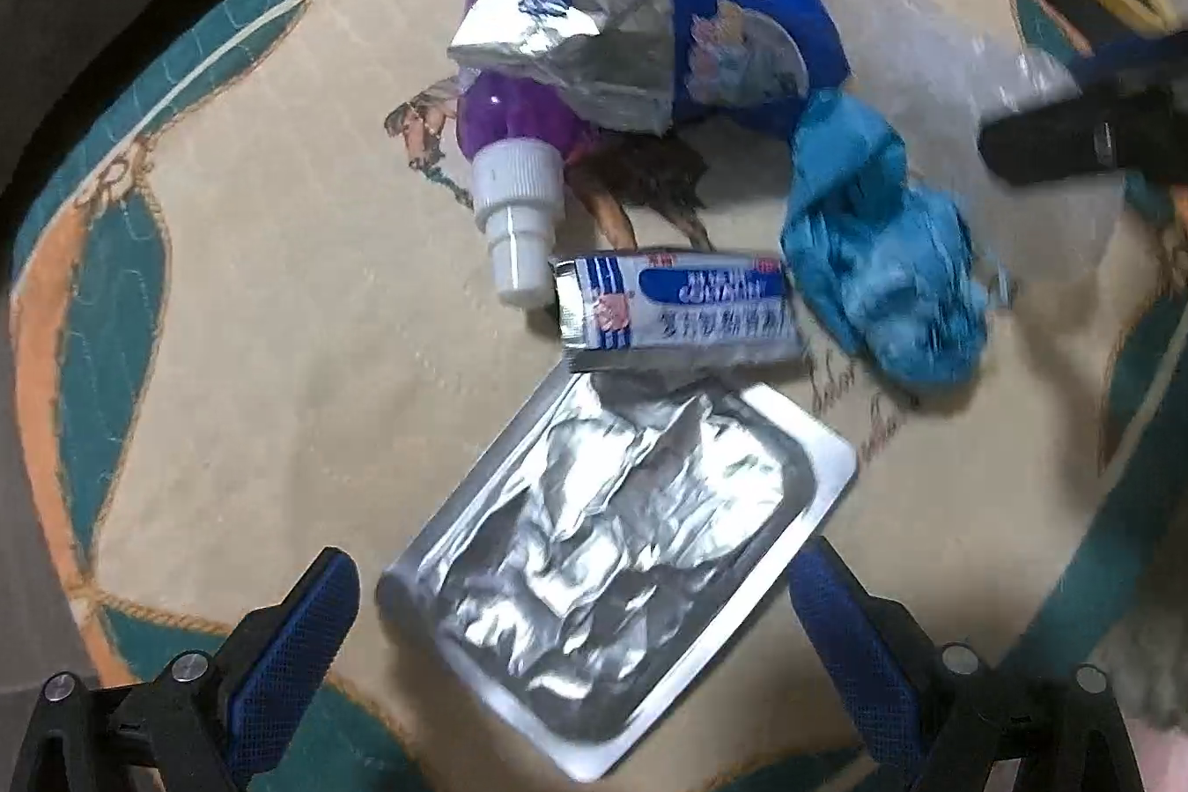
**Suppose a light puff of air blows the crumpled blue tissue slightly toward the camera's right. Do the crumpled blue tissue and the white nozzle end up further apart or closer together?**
further apart

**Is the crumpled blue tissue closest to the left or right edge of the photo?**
right

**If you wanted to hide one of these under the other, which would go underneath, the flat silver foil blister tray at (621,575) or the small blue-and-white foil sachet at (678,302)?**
the small blue-and-white foil sachet

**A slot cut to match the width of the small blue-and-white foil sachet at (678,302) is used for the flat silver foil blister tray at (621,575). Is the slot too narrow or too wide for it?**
too narrow

